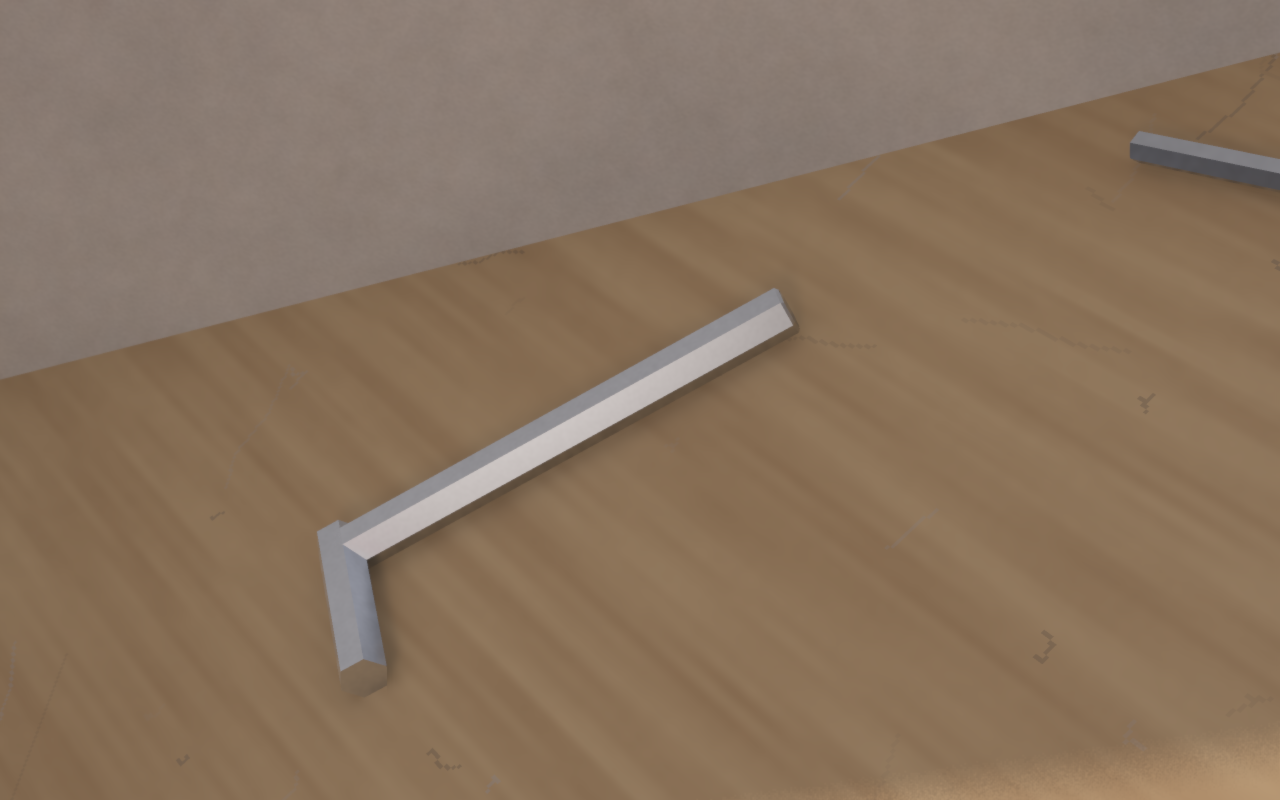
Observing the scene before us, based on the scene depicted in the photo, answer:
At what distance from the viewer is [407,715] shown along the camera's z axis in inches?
13.86

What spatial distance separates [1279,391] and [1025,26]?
0.248 ft

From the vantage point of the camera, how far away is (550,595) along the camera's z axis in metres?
0.355

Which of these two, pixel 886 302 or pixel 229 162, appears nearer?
pixel 886 302

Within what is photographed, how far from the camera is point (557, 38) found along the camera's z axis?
0.379 m

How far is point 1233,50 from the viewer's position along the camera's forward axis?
1.181 feet

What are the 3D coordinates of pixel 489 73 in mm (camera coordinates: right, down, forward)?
(-24, -51, 387)

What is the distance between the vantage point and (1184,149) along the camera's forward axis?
34.8cm

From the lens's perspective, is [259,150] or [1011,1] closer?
[1011,1]

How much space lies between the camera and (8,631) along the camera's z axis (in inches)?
16.18

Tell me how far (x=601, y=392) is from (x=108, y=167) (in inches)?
4.11

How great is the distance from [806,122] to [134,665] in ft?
0.446

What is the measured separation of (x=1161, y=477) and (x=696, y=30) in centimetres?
10.5

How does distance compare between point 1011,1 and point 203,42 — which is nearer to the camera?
point 1011,1

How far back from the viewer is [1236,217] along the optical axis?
34.1 centimetres

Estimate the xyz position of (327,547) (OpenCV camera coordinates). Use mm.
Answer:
(-48, 22, 375)

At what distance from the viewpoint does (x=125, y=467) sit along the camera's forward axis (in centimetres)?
42.7

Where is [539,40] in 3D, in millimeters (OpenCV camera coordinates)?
(-16, -56, 380)

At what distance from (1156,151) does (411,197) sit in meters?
0.127

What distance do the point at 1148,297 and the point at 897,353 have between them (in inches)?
1.47

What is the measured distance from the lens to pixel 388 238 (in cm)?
41.9
